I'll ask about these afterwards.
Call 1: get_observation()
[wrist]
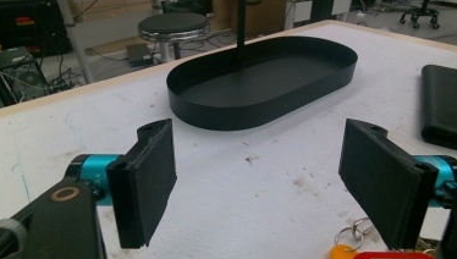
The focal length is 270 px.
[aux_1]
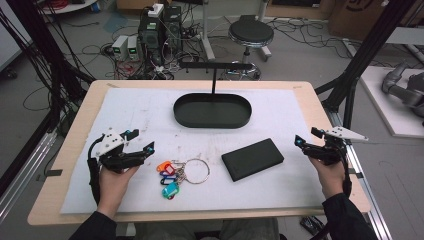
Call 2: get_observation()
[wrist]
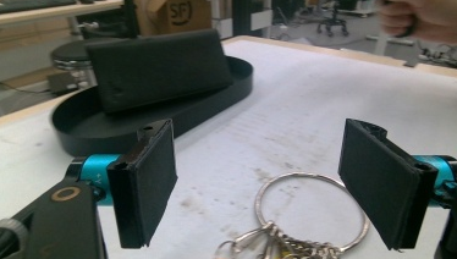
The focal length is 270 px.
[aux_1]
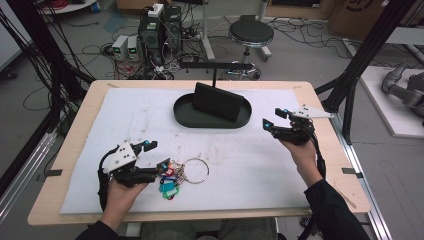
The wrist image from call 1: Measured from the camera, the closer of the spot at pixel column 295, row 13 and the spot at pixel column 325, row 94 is the spot at pixel column 325, row 94.
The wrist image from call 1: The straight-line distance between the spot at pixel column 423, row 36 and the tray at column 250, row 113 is 3209 millimetres.
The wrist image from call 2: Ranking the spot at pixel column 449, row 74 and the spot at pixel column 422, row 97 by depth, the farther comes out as the spot at pixel column 449, row 74.
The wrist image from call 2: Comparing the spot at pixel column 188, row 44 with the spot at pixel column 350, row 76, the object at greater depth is the spot at pixel column 350, row 76.
